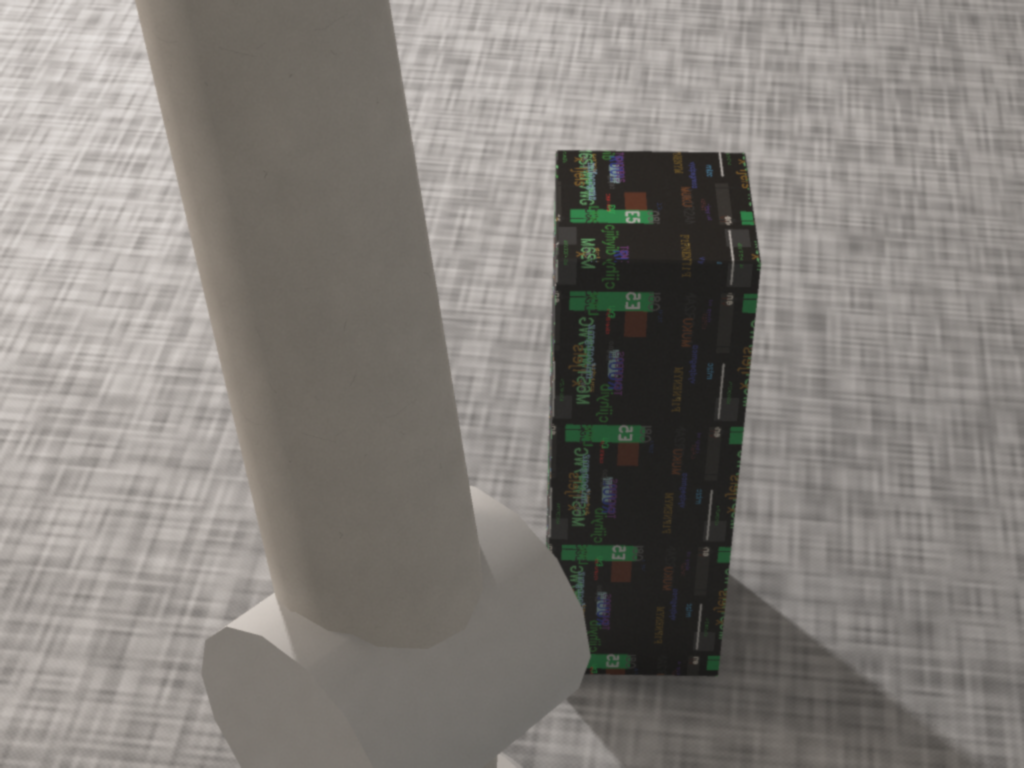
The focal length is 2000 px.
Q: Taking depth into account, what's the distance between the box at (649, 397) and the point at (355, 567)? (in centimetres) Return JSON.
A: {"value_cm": 17.6}
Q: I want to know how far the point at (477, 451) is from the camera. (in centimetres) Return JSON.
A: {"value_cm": 94.5}
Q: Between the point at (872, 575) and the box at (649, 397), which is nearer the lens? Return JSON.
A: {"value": "box at (649, 397)"}
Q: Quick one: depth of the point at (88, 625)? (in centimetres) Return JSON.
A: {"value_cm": 85.5}
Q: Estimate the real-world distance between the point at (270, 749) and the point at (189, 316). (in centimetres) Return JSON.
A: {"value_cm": 41.5}
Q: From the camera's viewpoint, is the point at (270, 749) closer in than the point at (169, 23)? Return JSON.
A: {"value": false}
